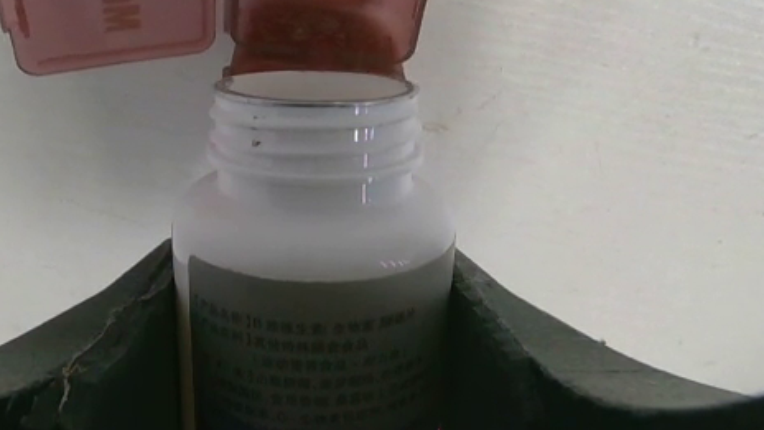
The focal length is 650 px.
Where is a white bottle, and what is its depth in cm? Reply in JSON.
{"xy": [315, 247], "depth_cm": 9.7}
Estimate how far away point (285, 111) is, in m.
0.097
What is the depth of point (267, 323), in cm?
9.9
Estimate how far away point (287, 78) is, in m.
0.118
